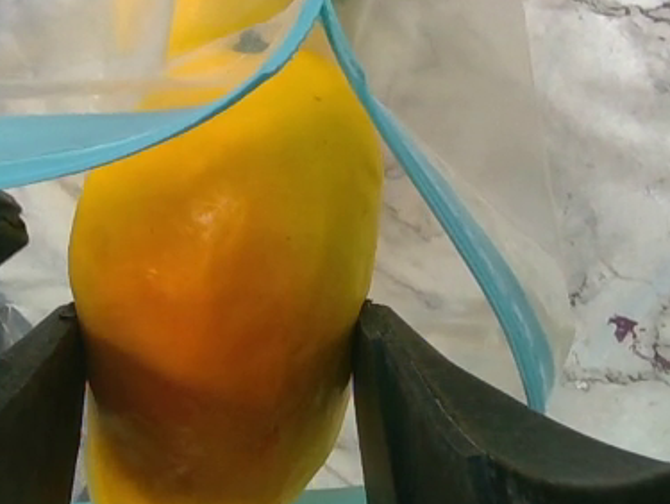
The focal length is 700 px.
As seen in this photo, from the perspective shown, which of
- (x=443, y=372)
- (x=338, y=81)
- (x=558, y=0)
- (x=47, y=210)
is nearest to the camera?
(x=443, y=372)

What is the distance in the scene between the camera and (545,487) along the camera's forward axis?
51 mm

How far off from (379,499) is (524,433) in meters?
0.045

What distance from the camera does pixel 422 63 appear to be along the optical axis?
27.5 cm

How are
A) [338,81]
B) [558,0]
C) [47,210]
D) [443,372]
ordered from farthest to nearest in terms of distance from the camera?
1. [47,210]
2. [558,0]
3. [338,81]
4. [443,372]

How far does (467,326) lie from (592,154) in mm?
80

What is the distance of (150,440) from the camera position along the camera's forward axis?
128mm

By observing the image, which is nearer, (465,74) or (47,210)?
(465,74)

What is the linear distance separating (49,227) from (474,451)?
357 mm

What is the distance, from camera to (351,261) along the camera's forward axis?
5.04 inches

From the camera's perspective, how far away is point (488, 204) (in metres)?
0.270

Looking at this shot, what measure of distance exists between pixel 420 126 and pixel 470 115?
0.064ft

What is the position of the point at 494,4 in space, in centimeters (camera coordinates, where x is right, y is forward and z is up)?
(5.8, 26.1, 9.1)

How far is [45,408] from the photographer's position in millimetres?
99

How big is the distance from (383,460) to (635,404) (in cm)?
17.9

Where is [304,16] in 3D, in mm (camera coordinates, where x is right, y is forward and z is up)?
(-6, 133, 45)

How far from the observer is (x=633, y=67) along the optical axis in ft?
0.807

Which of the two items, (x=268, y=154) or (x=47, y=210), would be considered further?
(x=47, y=210)

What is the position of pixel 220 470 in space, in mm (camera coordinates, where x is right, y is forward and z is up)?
(-22, 131, -41)

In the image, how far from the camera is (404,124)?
281mm

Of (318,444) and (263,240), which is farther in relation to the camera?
(318,444)

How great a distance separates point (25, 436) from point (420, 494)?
5.2 cm

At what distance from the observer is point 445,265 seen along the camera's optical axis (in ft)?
0.936
